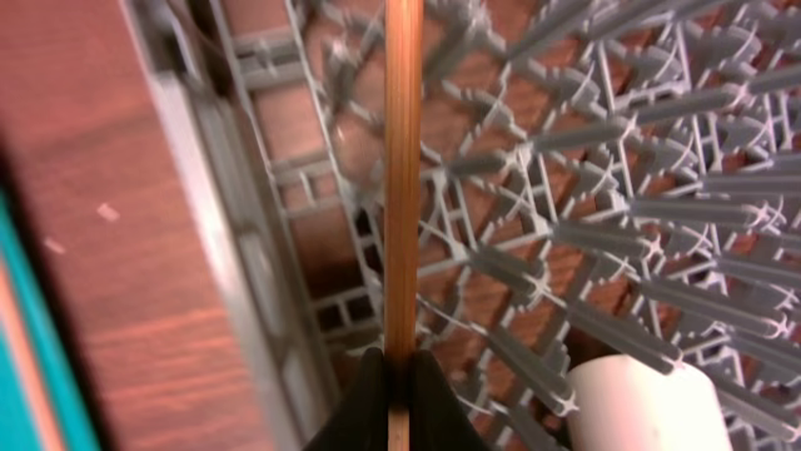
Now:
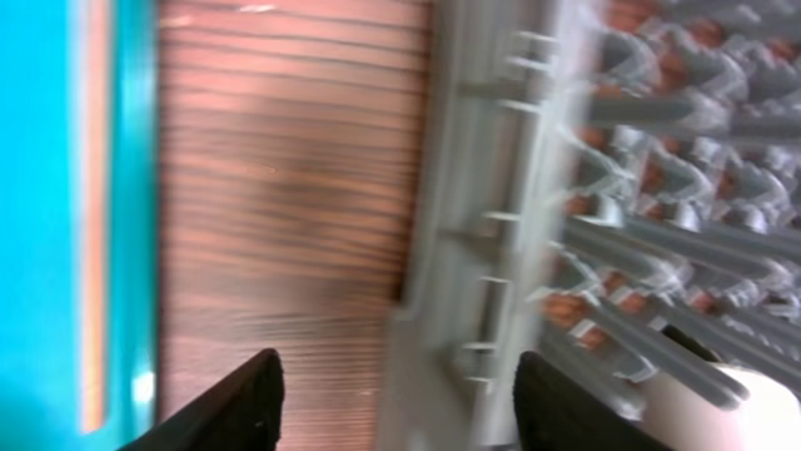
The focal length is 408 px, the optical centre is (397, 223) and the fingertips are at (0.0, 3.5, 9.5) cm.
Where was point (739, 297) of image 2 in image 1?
[637, 273]
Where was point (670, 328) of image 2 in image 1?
[571, 334]
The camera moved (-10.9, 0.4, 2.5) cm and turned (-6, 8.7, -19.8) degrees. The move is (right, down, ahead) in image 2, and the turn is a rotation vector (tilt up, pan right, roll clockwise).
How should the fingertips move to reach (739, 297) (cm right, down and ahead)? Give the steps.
In image 1: (637, 273)
Lens distortion: small
Corrected for the turn = (637, 273) rotated by (6, -8.7, 19.8) degrees = (537, 290)
Shift in x = 537 − 739 = -202 px
Pixels from centre = 537 − 397 = 140 px
Depth = (focal length × move right − pixels from centre × move ahead) ÷ shift = (408 × (-10.9) − 140 × 2.5) ÷ (-202) = (-4447.2 − 350) ÷ (-202) = -4797.2 ÷ (-202) = 23.7 cm
Right of the camera ≈ 20.2 cm
Down from the camera ≈ 4.4 cm
From the fingertips = (right, down, depth) − fingertips = (20.2, 4.4, 23.7) − (0.0, 3.5, 9.5) = (20.2, 0.9, 14.2) cm
Is that point where the fingertips would close? no
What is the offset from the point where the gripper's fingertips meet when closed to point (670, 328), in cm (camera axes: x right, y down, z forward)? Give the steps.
In image 1: (571, 334)
Lens distortion: small
Corrected for the turn = (571, 334) rotated by (6, -8.7, 19.8) degrees = (463, 324)
Shift in x = 463 − 670 = -207 px
Pixels from centre = 463 − 397 = 66 px
Depth = (focal length × move right − pixels from centre × move ahead) ÷ shift = (408 × (-10.9) − 66 × 2.5) ÷ (-207) = (-4447.2 − 165) ÷ (-207) = -4612.2 ÷ (-207) = 22.3 cm
Right of the camera ≈ 15.1 cm
Down from the camera ≈ 5.8 cm
From the fingertips = (right, down, depth) − fingertips = (15.1, 5.8, 22.3) − (0.0, 3.5, 9.5) = (15.1, 2.3, 12.8) cm
Is that point where the fingertips would close? no
